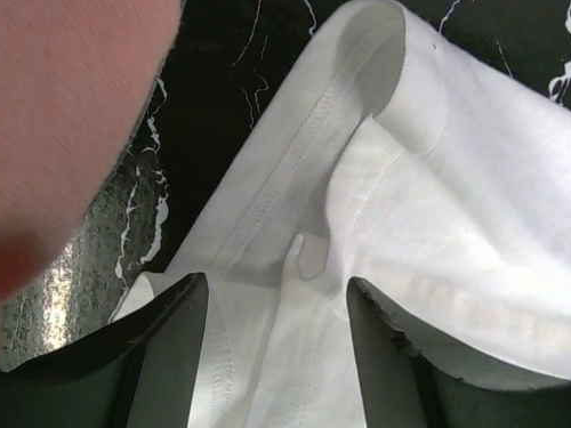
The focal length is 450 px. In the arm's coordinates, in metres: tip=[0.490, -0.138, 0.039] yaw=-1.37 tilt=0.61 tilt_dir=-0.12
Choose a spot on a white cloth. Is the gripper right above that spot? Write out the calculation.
White cloth: at (401, 167)
Spot straight below the gripper: (264, 265)
Offset right in the picture ≈ 0.051 m
Offset up in the picture ≈ 0.036 m
Picture right, in the arm's axes = (cos(yaw), sin(yaw)) = (cos(-1.37), sin(-1.37)) = (0.199, -0.980)
Picture up, in the arm's axes = (-sin(yaw), cos(yaw)) = (0.980, 0.199)
Move = offset right · picture right + offset up · picture up = 0.051 · (0.199, -0.980) + 0.036 · (0.980, 0.199) = (0.045, -0.043) m
Goal = tip + move = (0.490, -0.138) + (0.045, -0.043) = (0.535, -0.181) m
Length of the move = √(0.045² + (-0.043)²) = 0.062 m
Lined up (within 0.02 m)? 0.062 ≥ 0.02, so no
